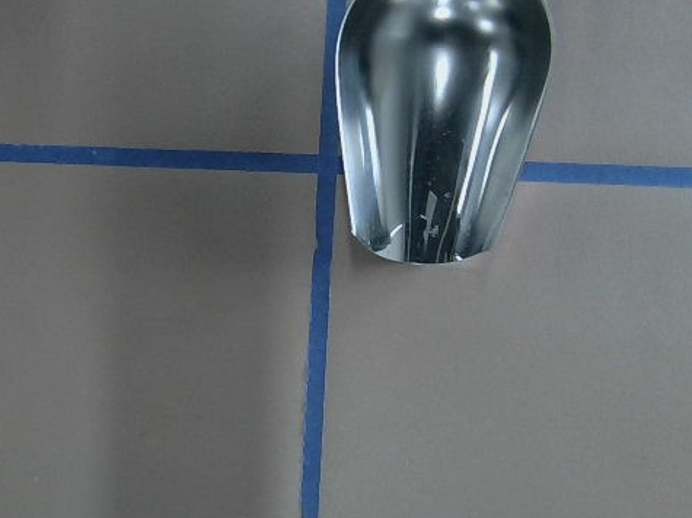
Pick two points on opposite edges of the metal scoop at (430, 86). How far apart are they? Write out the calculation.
Real size ≈ 9.5 cm
Opposite edges: (335, 86), (545, 86)
Size in the image = 545 - 335 = 210 px
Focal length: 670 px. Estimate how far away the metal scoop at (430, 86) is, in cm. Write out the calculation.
Distance from the camera = focal length * real size / size in the image = 670 * 9.5 / 210 = 30.3 cm
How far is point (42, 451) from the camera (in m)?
0.37
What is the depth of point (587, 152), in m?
0.34
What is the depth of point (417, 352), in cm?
35.2
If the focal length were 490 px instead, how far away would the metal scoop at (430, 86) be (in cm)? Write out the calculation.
Distance from the camera = focal length * real size / size in the image = 490 * 9.5 / 210 = 22.2 cm
